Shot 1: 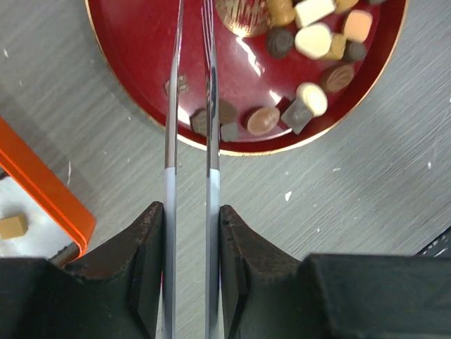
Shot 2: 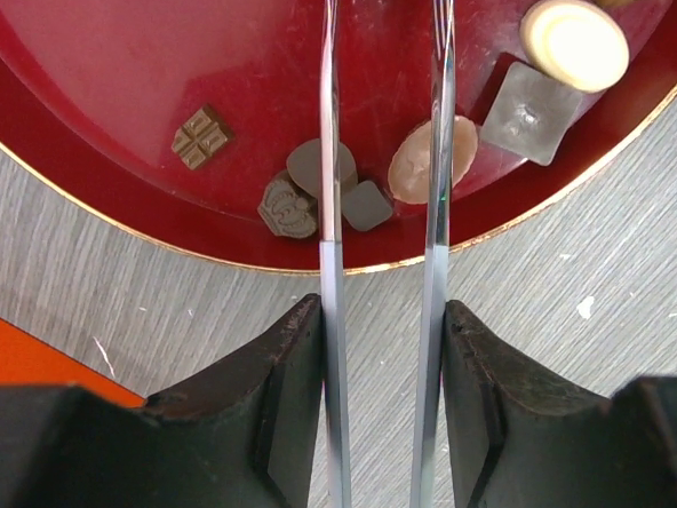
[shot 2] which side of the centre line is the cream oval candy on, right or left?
Right
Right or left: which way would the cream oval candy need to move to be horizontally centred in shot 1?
Left
